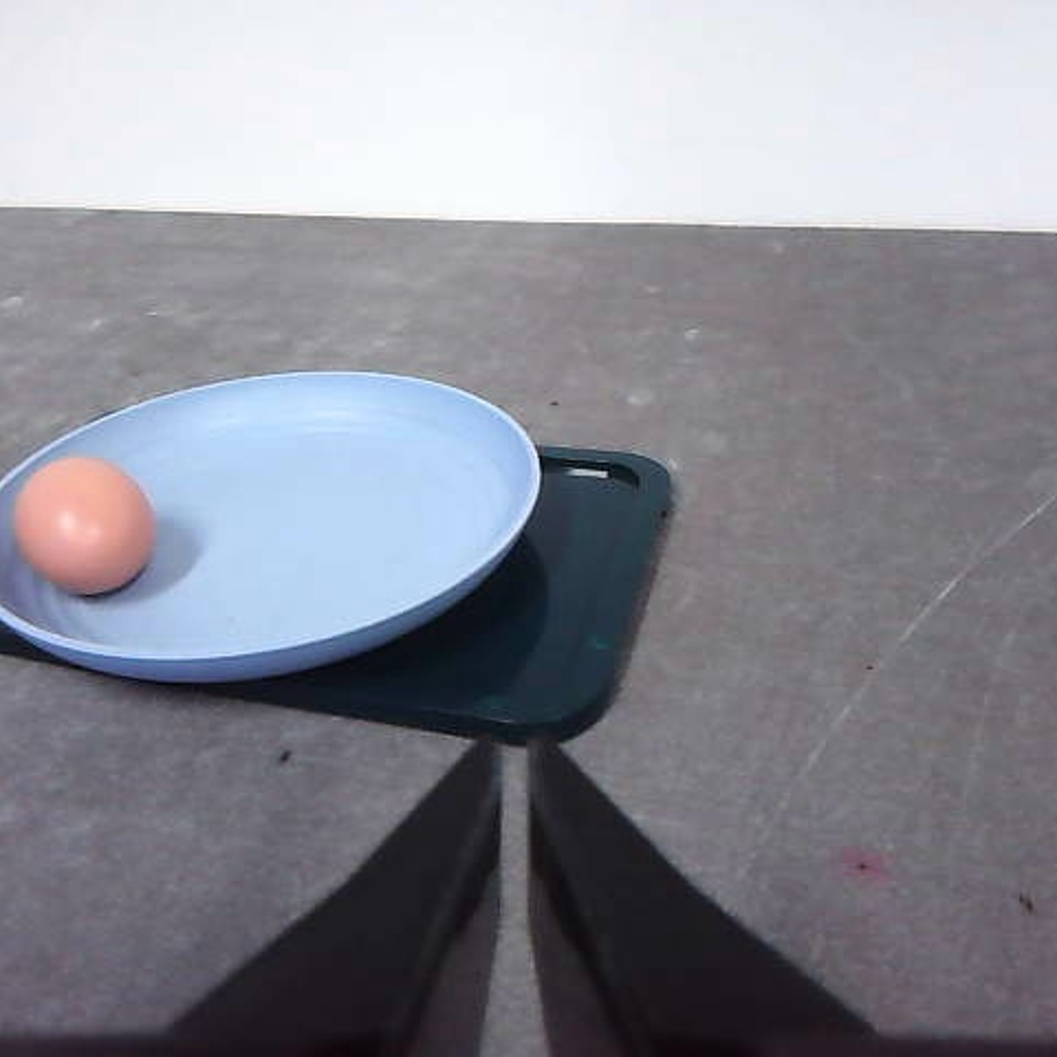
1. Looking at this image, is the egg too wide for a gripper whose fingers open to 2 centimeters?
Yes
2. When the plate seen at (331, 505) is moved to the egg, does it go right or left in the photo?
Left
